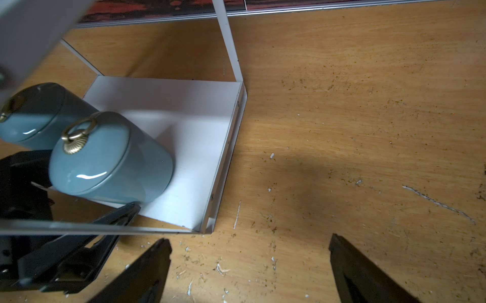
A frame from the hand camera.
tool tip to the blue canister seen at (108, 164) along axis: 57 mm.
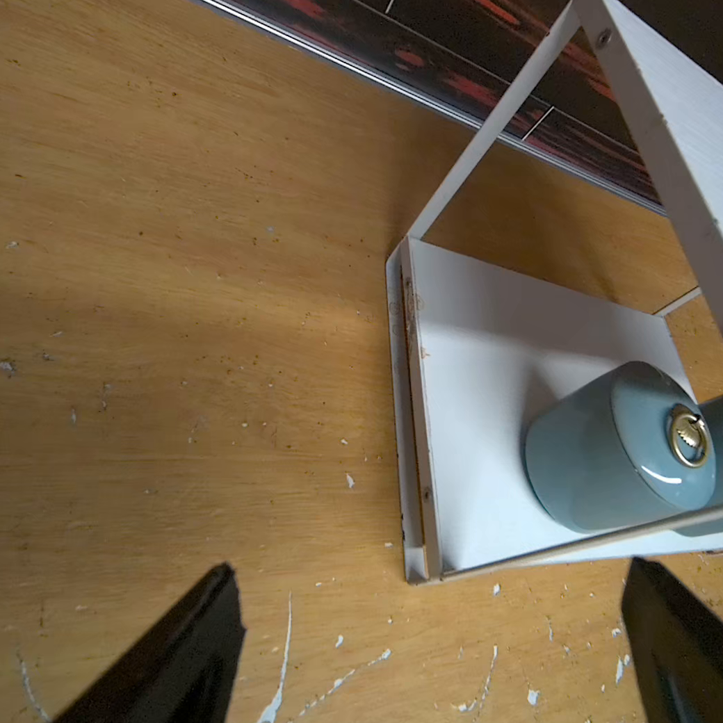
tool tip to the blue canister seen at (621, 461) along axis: 109 mm.
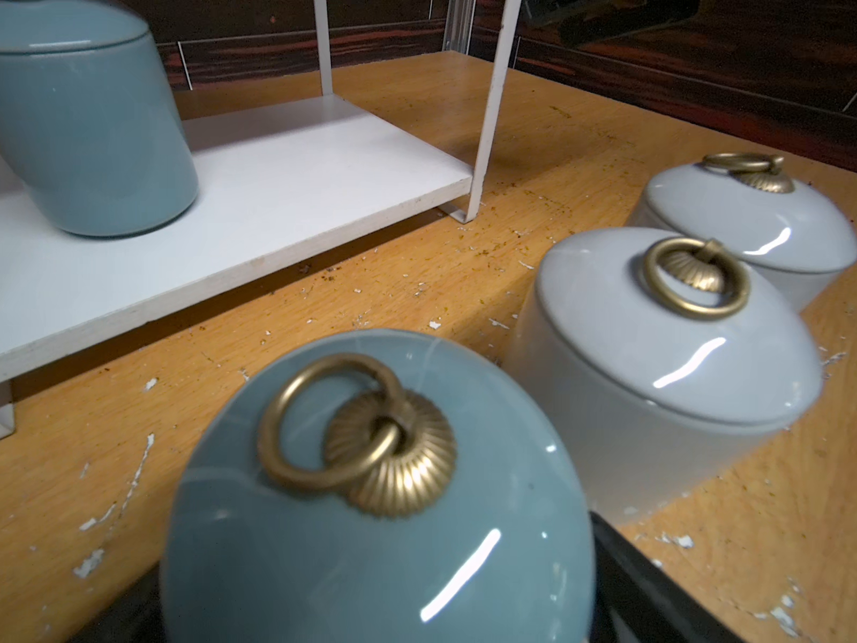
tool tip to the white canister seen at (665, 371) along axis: 9 mm.
